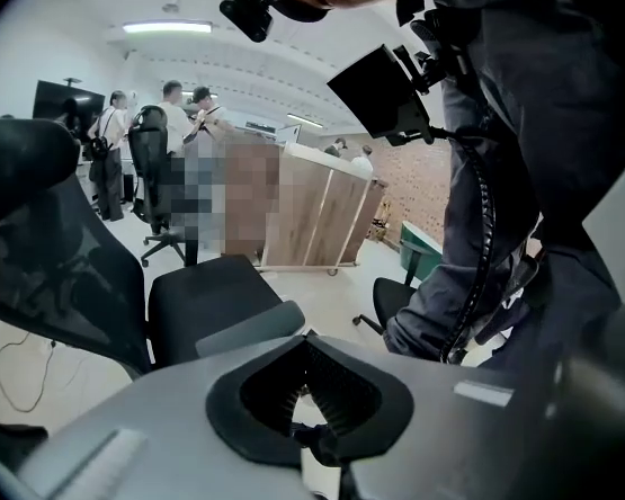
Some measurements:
pixel (278, 198) or pixel (333, 107) farther away:
Pixel (333, 107)
pixel (271, 178) distance from viewpoint:
104 centimetres
pixel (402, 211) / pixel (167, 293) distance:
399 centimetres
nearer of pixel (309, 186) and pixel (402, 211):
Pixel (309, 186)
deeper object, pixel (323, 319) vs pixel (167, 293):
Pixel (323, 319)
straight-line distance pixel (333, 107) to pixel (323, 319):
545 centimetres
